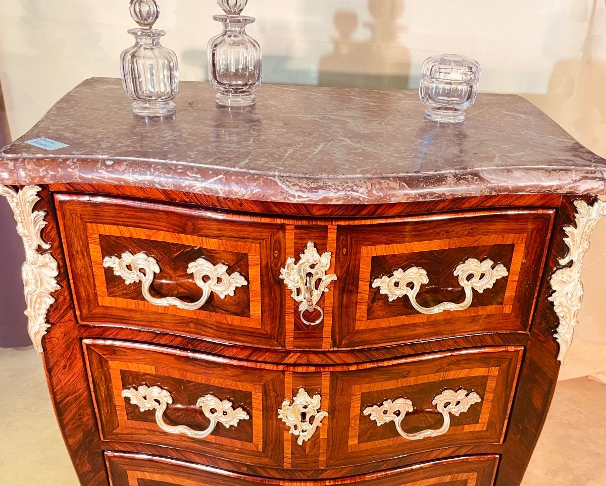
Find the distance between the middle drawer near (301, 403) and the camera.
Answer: Approximately 126.6 centimeters.
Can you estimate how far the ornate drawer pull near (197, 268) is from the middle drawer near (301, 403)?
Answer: Approximately 25.6 centimeters.
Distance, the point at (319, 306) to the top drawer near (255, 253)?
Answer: Approximately 11.4 centimeters.
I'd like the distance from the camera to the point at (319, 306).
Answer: Approximately 119.0 centimeters.
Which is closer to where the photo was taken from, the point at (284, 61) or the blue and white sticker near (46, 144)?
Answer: The blue and white sticker near (46, 144).
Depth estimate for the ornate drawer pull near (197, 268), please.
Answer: Approximately 118.0 centimeters.
